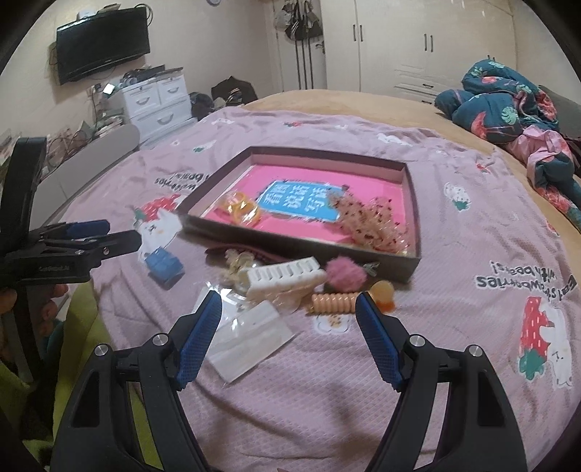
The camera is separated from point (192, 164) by 18 in.
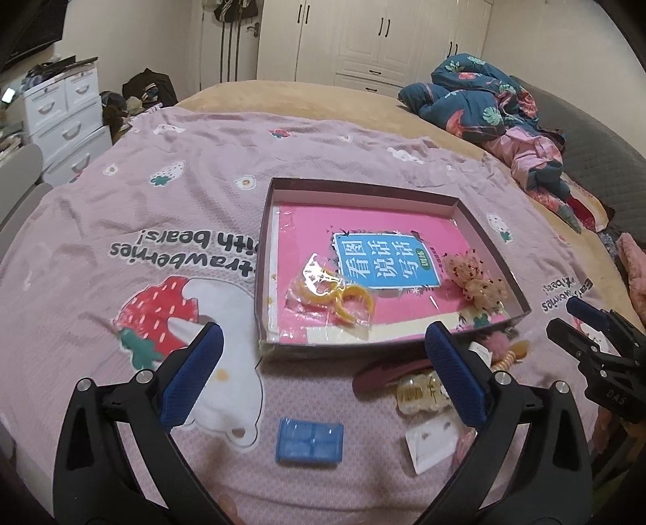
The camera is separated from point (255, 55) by 84 in.
